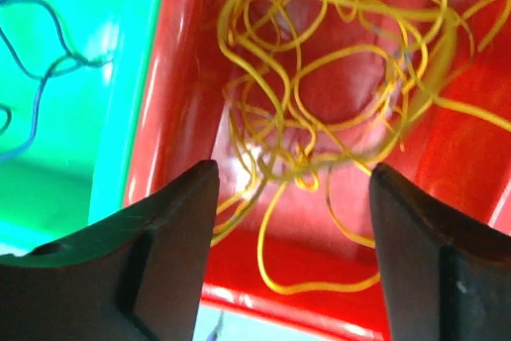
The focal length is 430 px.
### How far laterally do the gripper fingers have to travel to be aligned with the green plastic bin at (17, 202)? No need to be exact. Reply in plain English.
The TCP must translate sideways to align with the green plastic bin at (17, 202), by 126mm to the left.

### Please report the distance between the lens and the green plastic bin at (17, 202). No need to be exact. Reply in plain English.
Relative to the camera, the green plastic bin at (17, 202) sits at a depth of 194mm.

